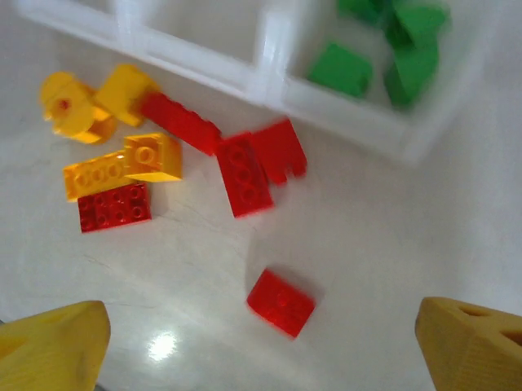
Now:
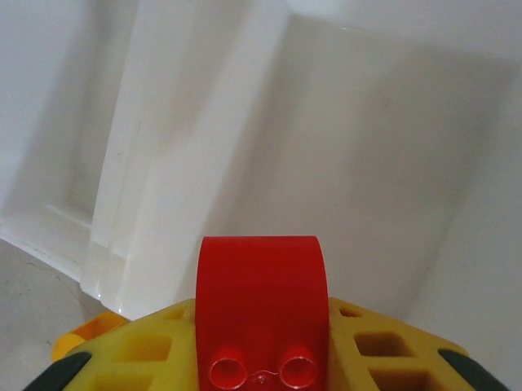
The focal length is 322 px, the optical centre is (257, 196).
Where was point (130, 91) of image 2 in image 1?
out of view
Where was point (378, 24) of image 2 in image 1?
out of view
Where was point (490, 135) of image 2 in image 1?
out of view
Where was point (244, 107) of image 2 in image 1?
out of view
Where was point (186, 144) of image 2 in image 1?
out of view
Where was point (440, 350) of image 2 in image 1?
on the gripper
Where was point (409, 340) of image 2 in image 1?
on the gripper
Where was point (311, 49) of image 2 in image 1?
out of view
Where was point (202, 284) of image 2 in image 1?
moved
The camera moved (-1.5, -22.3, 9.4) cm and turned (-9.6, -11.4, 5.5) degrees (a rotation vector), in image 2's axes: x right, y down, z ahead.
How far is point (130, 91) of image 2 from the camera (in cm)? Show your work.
In image 1: out of view, so can't triangulate
Depth ≈ 9.9 cm
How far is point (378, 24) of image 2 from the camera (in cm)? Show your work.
In image 1: out of view, so can't triangulate
Depth ≈ 13.8 cm
